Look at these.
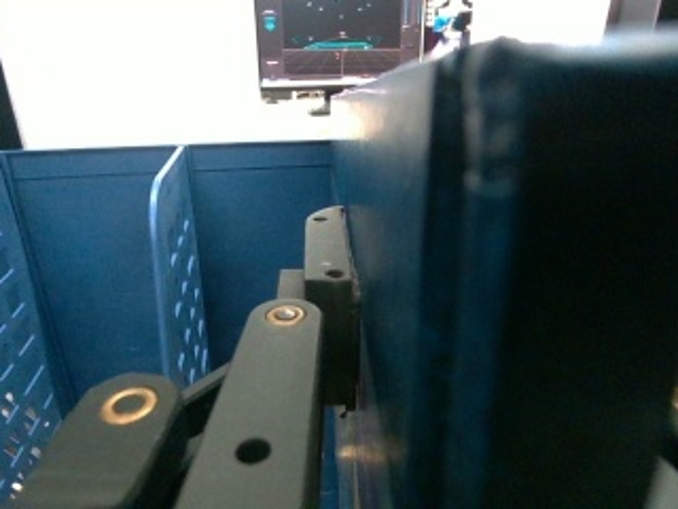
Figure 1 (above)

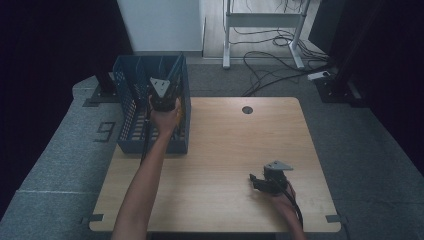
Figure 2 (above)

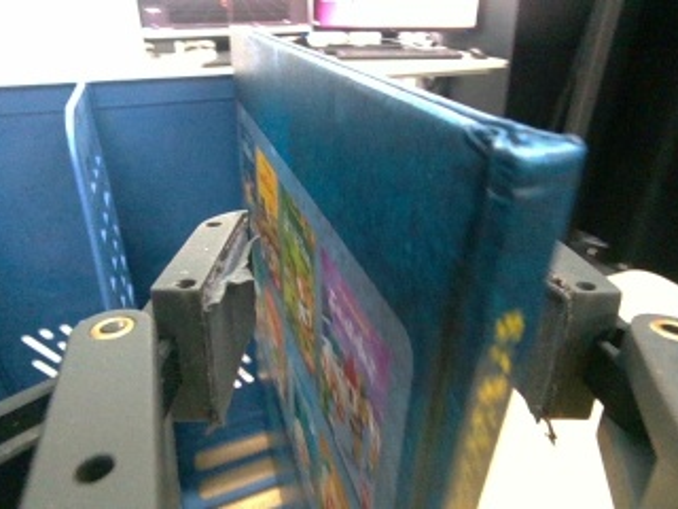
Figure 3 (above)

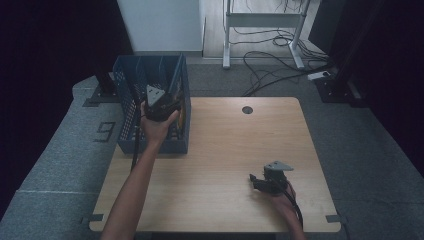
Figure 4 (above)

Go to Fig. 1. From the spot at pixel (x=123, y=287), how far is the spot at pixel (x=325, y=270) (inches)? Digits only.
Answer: 7.1
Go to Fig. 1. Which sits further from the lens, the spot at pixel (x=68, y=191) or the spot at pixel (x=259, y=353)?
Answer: spot at pixel (x=68, y=191)
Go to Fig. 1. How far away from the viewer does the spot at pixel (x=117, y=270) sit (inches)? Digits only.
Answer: 9.2
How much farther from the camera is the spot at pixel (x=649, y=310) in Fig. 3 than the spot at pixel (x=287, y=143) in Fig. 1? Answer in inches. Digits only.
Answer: 11.6
